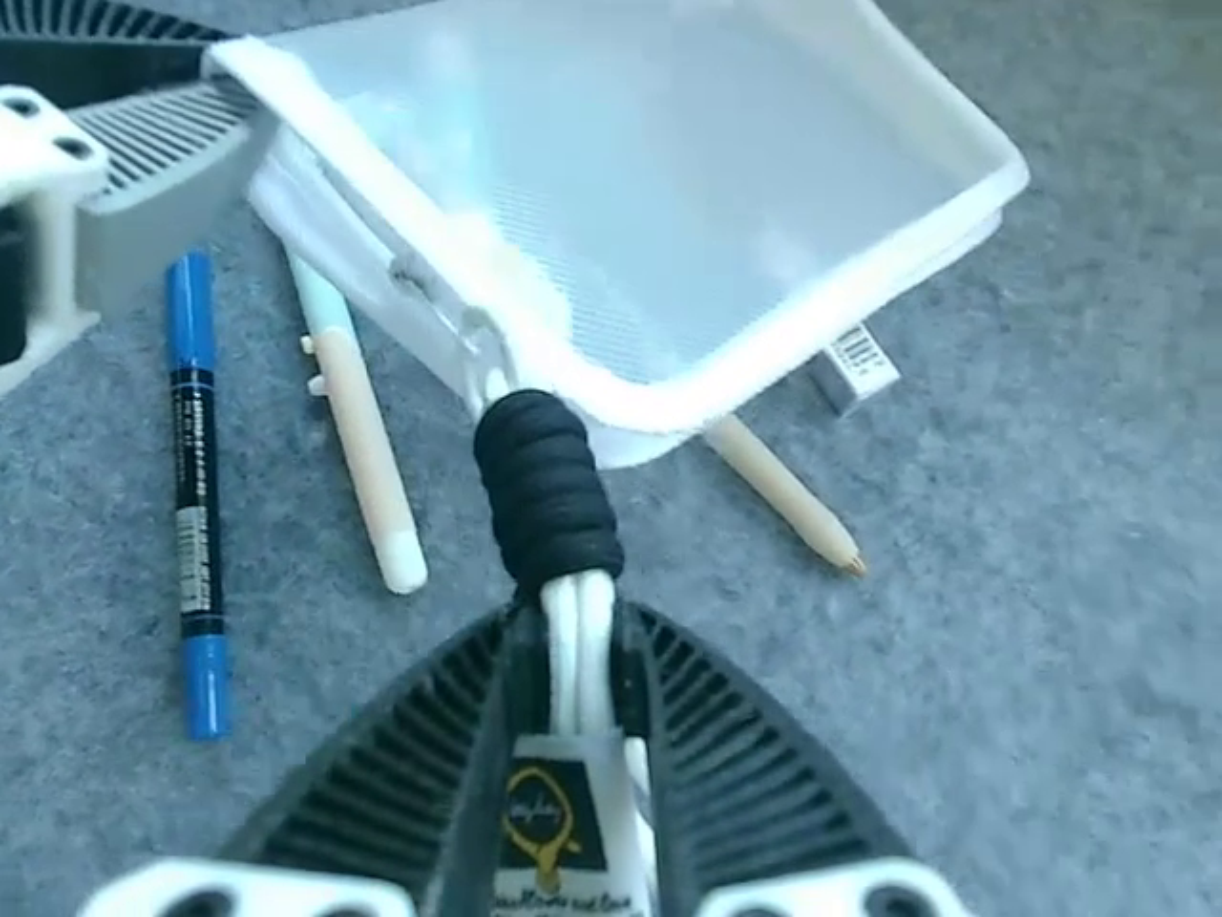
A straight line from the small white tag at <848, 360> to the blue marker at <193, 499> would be 18.5 cm long.
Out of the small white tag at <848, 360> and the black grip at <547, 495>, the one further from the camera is the small white tag.
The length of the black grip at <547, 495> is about 3.0 cm.
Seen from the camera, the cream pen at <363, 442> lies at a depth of 23.8 cm.
